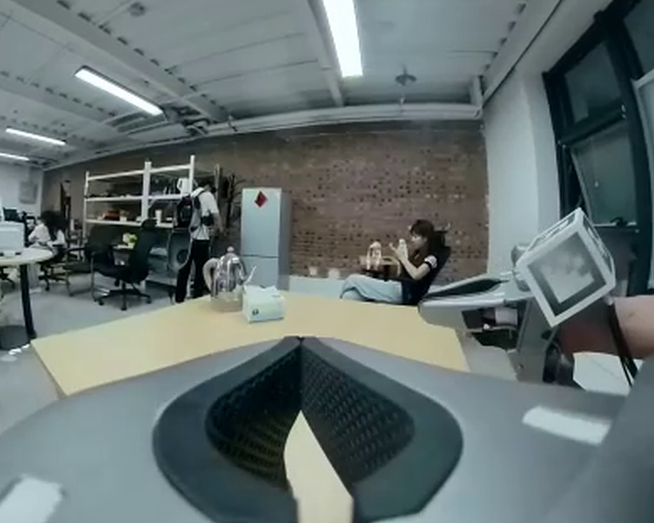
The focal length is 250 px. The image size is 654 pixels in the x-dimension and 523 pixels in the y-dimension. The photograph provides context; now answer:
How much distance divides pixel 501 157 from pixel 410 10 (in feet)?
6.23

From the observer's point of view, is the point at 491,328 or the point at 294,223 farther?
the point at 294,223

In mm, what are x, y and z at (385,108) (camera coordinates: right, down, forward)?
(731, -1765, 2648)

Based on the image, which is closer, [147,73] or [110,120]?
[147,73]

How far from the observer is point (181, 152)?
3.64 meters

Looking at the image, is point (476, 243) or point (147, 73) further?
point (476, 243)

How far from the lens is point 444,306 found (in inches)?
10.24

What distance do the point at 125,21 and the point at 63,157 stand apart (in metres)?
5.12

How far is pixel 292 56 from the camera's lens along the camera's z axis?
2.09 metres

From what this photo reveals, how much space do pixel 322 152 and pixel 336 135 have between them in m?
0.30

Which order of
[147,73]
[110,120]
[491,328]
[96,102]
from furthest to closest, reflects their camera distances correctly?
[110,120] > [96,102] > [147,73] > [491,328]

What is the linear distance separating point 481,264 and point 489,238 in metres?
0.34

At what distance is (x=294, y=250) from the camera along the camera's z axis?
3.51 meters

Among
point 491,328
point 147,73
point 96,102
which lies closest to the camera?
point 491,328

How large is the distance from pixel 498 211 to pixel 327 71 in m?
2.50

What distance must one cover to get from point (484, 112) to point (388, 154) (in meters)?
1.44

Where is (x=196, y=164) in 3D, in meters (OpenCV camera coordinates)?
(-1.857, -1.349, 3.140)

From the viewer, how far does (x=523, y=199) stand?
2.17m

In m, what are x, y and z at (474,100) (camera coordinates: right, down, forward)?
(1.831, -1.828, 2.482)

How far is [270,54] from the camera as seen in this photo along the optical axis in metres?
2.04

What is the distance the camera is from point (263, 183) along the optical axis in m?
3.46

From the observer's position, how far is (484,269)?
10.197ft

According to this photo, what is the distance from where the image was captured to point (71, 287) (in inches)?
104.27
